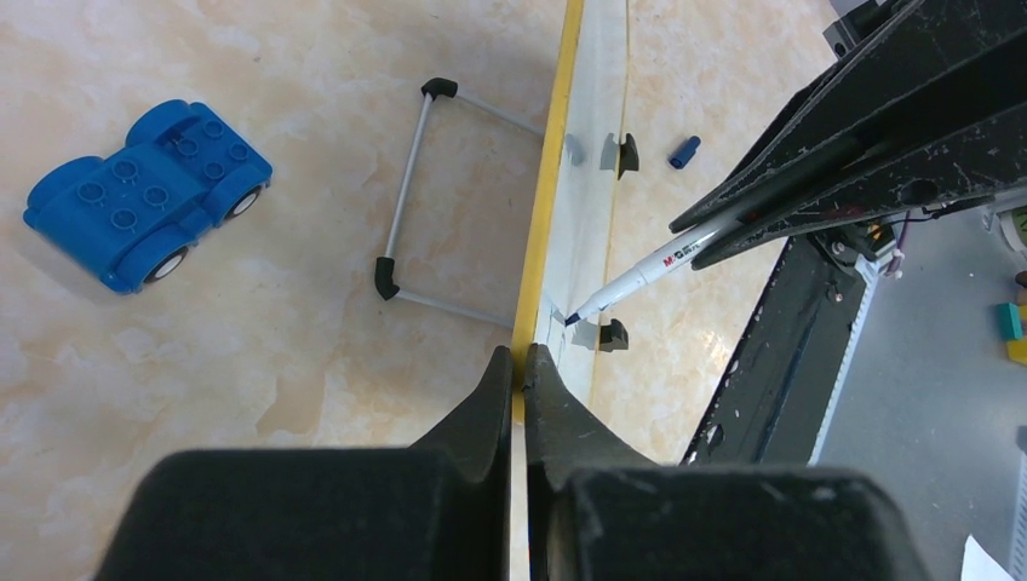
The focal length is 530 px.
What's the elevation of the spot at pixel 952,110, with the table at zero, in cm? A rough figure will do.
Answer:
About 25 centimeters.
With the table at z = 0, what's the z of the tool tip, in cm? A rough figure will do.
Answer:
About 18 centimeters.
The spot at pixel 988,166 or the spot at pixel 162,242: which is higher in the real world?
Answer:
The spot at pixel 988,166.
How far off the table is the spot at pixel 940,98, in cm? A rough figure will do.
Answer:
About 25 centimeters.
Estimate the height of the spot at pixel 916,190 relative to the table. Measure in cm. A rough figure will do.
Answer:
About 24 centimeters.
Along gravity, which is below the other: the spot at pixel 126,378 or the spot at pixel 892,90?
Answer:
The spot at pixel 126,378.
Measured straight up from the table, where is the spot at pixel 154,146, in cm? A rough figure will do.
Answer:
About 3 centimeters.
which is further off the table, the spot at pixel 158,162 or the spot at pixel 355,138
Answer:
The spot at pixel 158,162.
